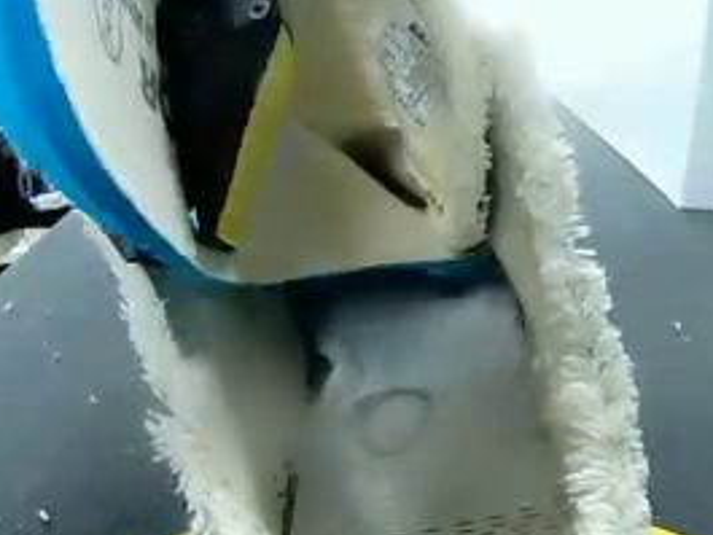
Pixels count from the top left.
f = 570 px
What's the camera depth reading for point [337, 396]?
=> roughly 148 millimetres
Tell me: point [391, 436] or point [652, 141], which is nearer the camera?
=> point [391, 436]
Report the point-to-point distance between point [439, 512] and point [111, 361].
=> roughly 133 millimetres
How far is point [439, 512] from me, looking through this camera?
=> roughly 112 millimetres
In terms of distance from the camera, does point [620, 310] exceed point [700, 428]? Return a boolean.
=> true
